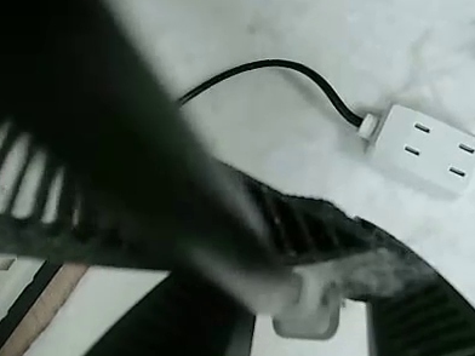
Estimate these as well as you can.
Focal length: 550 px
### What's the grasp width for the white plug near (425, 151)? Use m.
Approximately 0.033 metres.

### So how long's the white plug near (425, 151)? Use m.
I make the white plug near (425, 151) about 0.048 metres.

